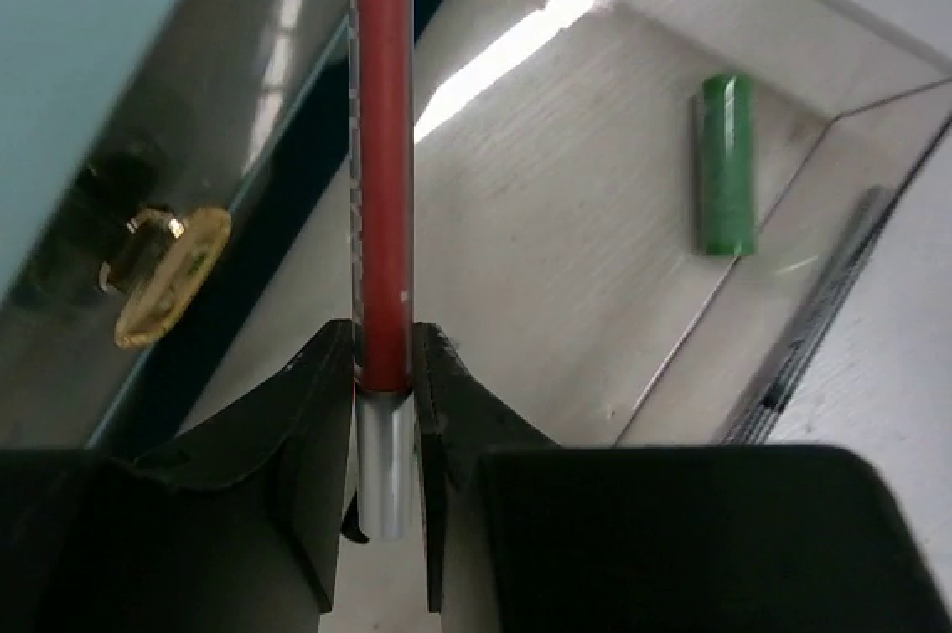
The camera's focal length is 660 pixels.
At which pixel can you see the thin red pencil, and how far away, in cm? Answer in JSON.
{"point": [381, 154], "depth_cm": 12.3}

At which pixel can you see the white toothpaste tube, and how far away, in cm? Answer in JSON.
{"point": null, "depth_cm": null}

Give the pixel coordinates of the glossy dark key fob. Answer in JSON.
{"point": null}

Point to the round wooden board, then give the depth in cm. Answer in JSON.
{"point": null, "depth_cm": null}

Give the pixel coordinates of a green tube. Answer in JSON.
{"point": [728, 164]}

